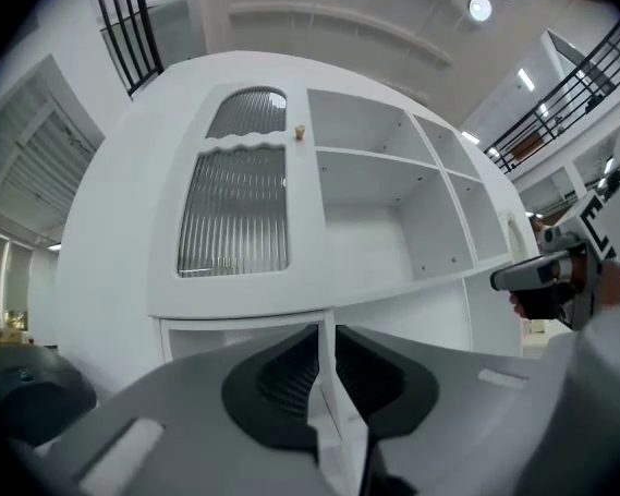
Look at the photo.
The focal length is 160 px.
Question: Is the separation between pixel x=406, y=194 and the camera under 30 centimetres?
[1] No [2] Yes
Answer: 1

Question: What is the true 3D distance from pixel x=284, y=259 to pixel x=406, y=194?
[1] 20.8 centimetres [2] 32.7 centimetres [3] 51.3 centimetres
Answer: 3

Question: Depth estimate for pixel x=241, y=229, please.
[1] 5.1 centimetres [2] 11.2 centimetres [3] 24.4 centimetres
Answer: 3

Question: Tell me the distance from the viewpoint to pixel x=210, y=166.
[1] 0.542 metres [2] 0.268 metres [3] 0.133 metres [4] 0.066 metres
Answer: 2

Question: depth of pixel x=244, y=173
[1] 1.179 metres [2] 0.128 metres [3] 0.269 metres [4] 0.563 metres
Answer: 3

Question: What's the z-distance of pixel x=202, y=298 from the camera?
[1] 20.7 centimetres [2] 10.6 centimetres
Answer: 1

